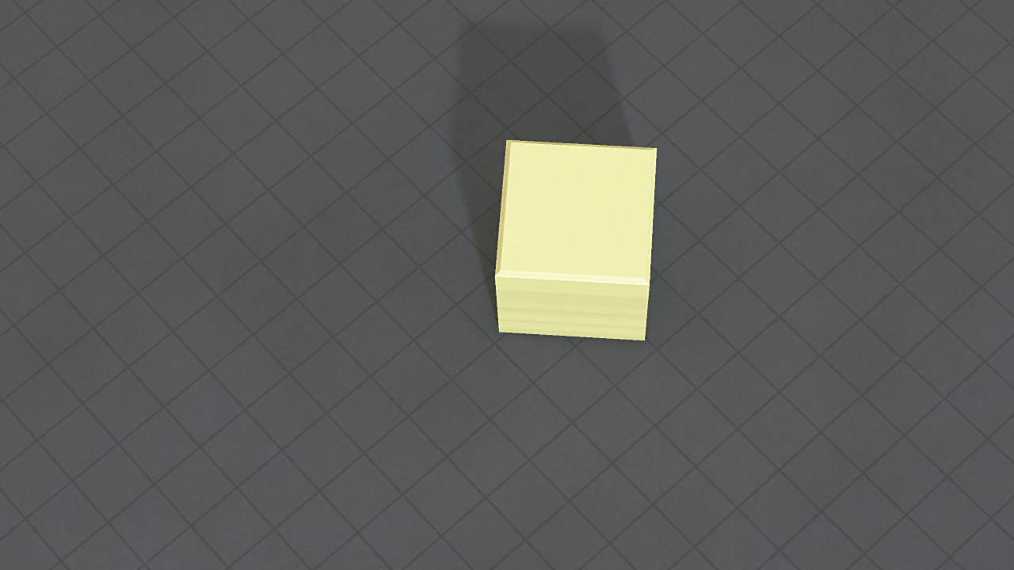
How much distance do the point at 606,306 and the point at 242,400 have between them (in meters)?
0.070

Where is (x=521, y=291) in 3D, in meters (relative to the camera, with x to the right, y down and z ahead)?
(0.003, 0.001, 0.386)

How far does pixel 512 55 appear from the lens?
42.9 cm

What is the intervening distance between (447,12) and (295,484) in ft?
0.337

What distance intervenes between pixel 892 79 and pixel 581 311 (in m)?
0.083

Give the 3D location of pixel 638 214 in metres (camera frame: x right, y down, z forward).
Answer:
(0.023, -0.013, 0.384)

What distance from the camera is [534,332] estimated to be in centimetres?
40.2

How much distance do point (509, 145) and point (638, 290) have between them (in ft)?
0.118

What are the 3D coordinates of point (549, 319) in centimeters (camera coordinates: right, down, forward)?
(0.8, 0.6, 39.6)

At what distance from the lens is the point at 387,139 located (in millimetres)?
422

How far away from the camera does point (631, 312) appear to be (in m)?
0.391

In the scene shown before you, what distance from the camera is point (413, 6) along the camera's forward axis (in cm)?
43.4

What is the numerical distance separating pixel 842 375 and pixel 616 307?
0.045 m

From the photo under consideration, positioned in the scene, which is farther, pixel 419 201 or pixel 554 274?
pixel 419 201

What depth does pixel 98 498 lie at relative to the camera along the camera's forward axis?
1.291 ft

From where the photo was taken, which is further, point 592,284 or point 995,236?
point 995,236

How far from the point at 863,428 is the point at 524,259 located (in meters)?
0.071

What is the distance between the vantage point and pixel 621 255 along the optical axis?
38.1 centimetres

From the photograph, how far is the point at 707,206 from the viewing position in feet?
1.359

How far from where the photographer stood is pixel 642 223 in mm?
383

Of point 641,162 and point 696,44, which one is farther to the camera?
point 696,44
